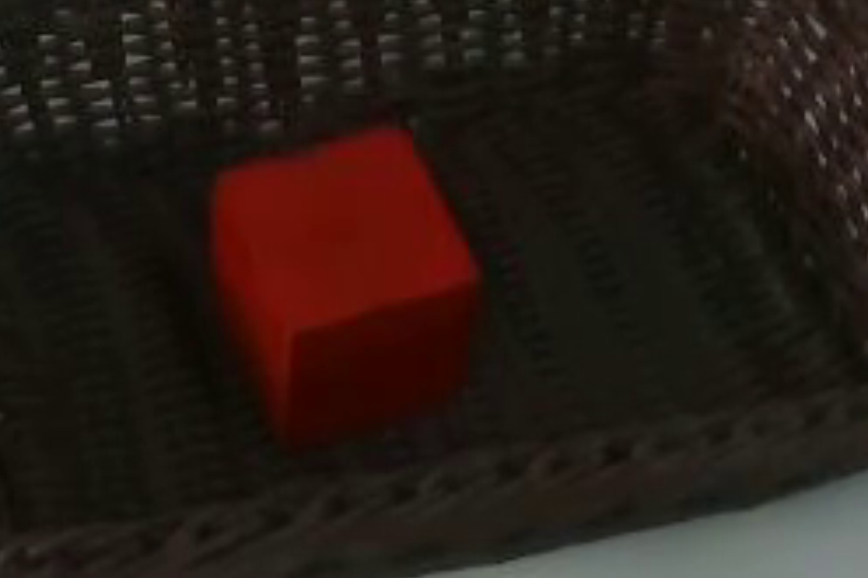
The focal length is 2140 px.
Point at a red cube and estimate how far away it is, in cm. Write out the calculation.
Position in the image: (344, 260)
Edge pixels: (307, 152), (391, 419)
Size in pixels = sqrt((391 - 307)^2 + (419 - 152)^2) = 280 px
Real size: about 6.8 cm
Depth = focal length * real size / size in pixels = 2140 * 6.8 / 280 = 52.0 cm
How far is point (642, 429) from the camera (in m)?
0.473
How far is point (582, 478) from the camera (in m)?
0.462
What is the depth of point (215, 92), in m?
0.576
